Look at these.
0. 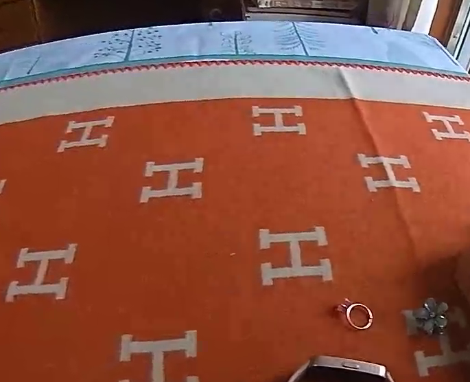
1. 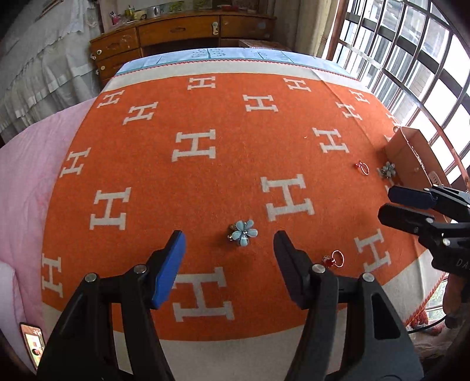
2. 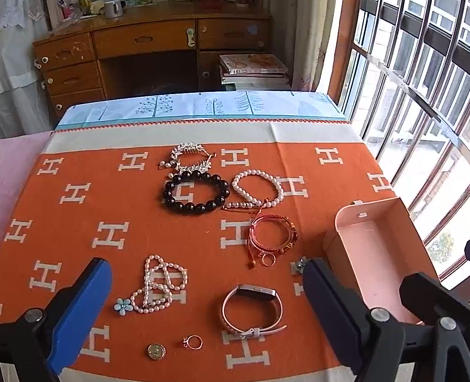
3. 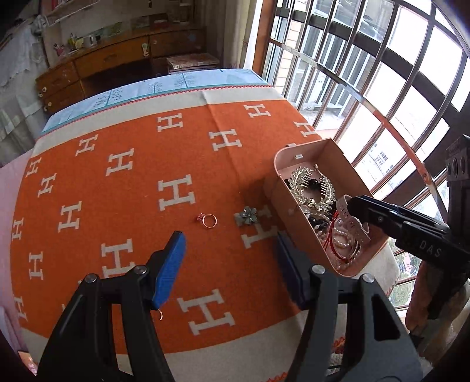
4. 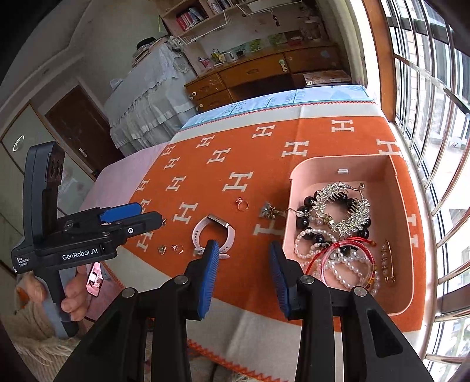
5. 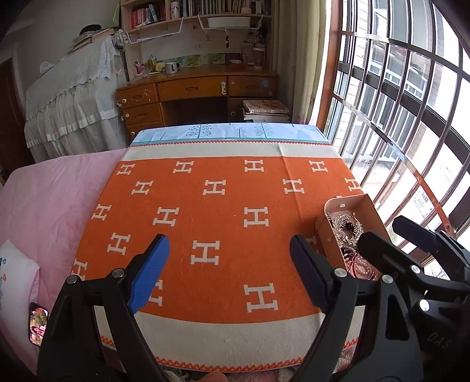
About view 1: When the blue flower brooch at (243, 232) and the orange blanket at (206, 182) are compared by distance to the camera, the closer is the blue flower brooch.
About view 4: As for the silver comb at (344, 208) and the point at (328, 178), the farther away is the point at (328, 178).
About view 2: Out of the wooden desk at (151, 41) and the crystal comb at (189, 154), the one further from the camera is the wooden desk.
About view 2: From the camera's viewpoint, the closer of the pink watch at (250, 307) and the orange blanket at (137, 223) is the pink watch.
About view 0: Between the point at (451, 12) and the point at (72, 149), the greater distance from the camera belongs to the point at (451, 12).
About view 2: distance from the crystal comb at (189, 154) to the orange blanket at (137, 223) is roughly 15.8 centimeters
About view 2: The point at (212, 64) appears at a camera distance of 117.5 centimeters.
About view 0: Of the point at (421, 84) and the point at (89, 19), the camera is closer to the point at (421, 84).
